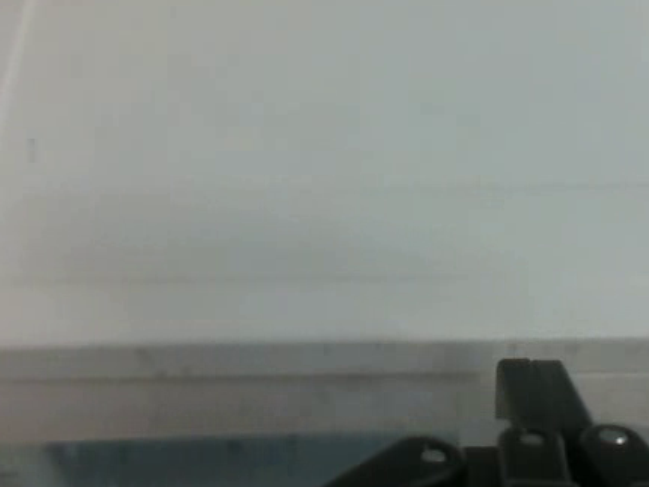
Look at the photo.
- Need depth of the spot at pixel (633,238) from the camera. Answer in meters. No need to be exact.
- About 0.22 m
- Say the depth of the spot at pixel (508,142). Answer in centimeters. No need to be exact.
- About 24 cm
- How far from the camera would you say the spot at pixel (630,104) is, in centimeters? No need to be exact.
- About 25 cm
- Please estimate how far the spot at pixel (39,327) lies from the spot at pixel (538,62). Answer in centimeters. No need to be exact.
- About 15 cm
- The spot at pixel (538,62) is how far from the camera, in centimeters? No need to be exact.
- About 26 cm
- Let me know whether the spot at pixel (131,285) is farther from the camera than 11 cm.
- Yep
